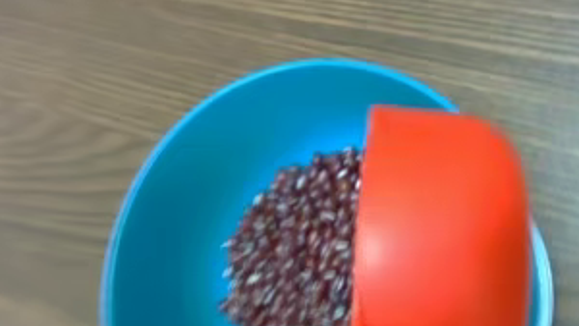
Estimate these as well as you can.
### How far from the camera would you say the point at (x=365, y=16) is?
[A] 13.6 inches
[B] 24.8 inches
A

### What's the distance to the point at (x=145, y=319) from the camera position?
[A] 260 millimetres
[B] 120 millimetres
A

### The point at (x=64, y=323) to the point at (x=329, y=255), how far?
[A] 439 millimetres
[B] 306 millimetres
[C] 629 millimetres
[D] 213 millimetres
D

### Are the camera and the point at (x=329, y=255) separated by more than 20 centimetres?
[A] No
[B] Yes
B

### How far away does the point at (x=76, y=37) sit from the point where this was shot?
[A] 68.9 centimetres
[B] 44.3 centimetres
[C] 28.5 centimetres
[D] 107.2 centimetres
B

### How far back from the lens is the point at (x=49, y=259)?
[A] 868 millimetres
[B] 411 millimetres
B

